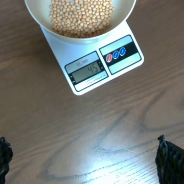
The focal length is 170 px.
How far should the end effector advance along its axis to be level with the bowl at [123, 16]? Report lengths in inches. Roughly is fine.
Roughly 8 in.
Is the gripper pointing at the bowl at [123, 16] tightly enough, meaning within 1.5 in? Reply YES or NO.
NO
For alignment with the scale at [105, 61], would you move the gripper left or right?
That's right.
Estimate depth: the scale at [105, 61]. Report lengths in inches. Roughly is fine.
Its depth is about 12 in.
